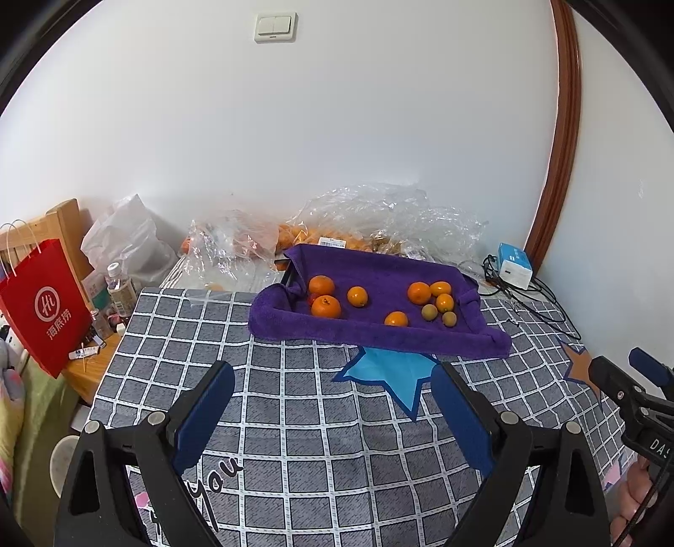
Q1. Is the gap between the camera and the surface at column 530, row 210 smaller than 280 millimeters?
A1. No.

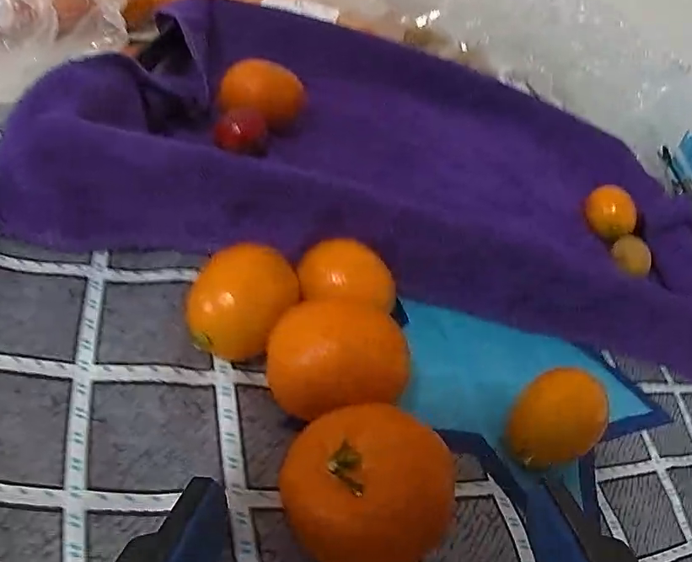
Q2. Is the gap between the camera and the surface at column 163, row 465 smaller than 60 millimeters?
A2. No.

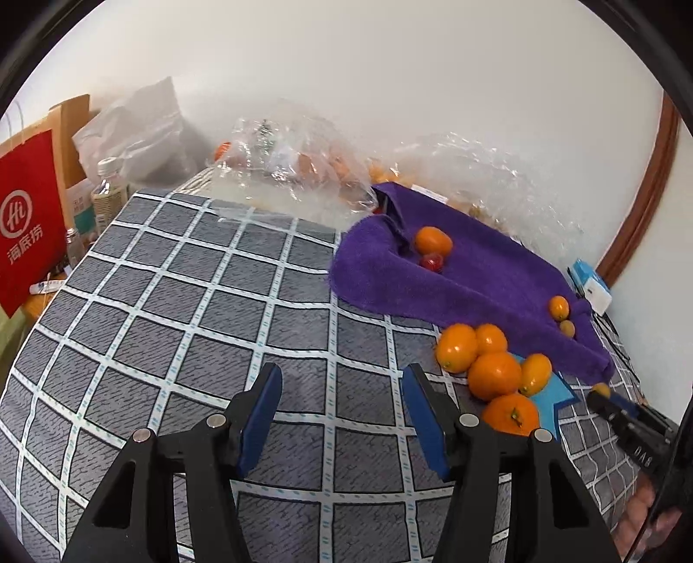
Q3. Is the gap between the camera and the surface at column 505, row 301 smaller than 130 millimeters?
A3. No.

